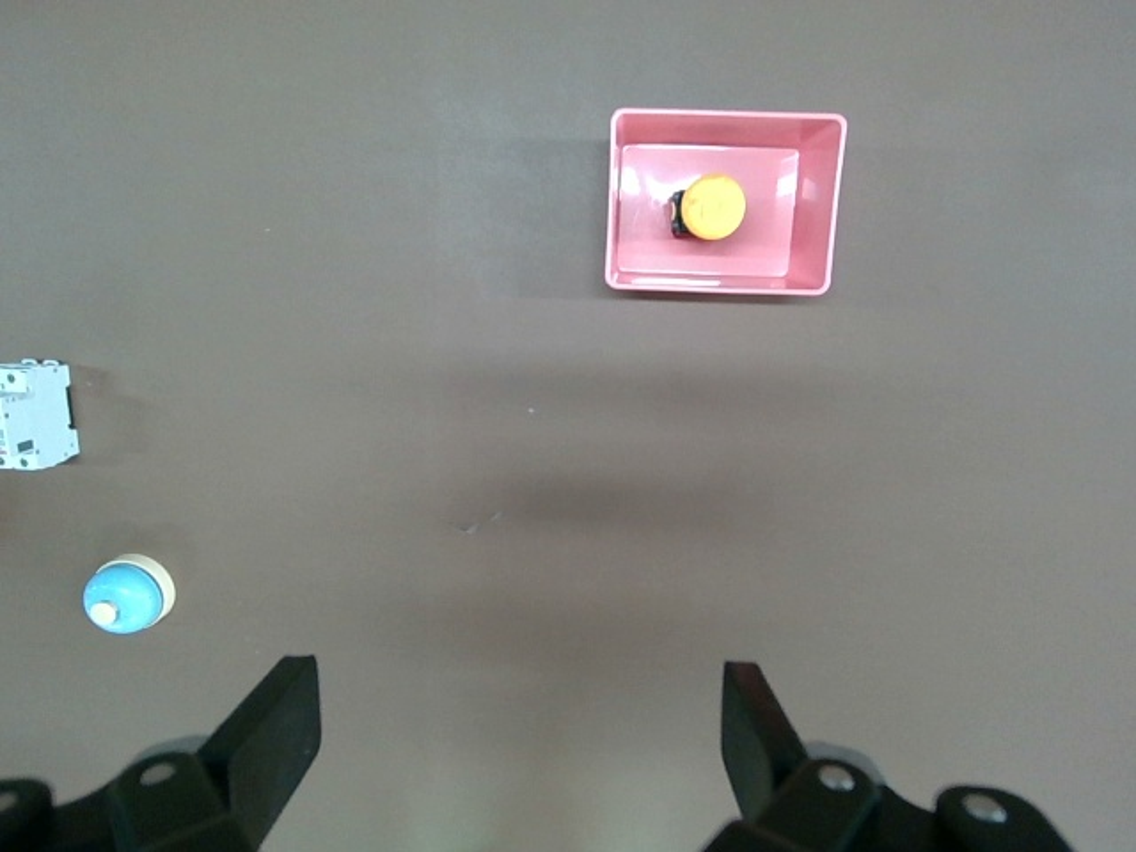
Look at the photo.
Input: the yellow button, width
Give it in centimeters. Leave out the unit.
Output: 3.9
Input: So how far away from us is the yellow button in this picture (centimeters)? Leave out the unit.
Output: 41.9
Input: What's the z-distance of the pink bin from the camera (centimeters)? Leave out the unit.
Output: 48.8
